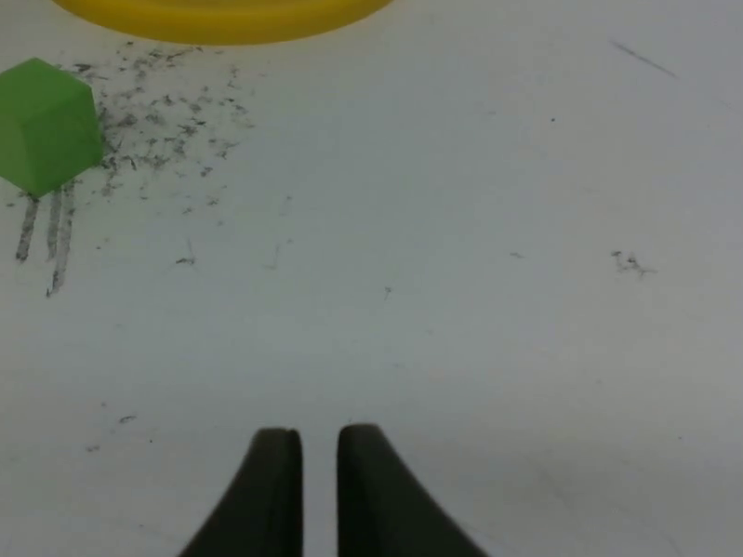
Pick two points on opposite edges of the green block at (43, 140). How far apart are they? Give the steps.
Real span ≈ 4.8 cm
Endpoints: (10, 68), (63, 183)
Span in pixels = √((63 - 10)² + (183 - 68)²) = 127 px
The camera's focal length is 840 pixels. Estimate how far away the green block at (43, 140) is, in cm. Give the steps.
Depth = focal length · real span / span in pixels = 840 · 4.8 / 127 = 31.7 cm
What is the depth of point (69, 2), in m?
0.432
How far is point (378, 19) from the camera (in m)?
0.439
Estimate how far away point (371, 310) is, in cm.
28.9
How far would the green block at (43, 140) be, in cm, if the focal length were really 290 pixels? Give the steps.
Depth = focal length · real span / span in pixels = 290 · 4.8 / 127 = 11.0 cm
